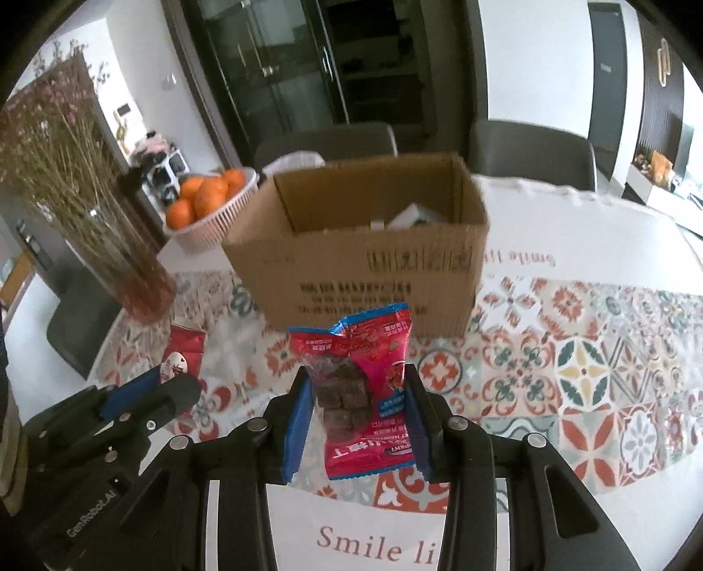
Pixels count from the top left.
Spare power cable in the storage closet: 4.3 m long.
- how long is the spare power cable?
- 4.3 m
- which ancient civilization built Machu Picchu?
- The Inca
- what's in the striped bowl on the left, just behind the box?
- It holds a pile of orange fruit that look like oranges.
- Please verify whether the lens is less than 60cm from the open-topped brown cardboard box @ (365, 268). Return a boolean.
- true
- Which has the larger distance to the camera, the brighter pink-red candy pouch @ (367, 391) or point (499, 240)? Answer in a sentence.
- Comparing the brighter pink-red candy pouch @ (367, 391) with point (499, 240), the object at greater depth is point (499, 240).
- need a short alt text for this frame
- A robot gripper holds a pink-red snack packet over a dining table with a patterned cloth and an open box.
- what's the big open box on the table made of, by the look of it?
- It looks like brown corrugated cardboard.
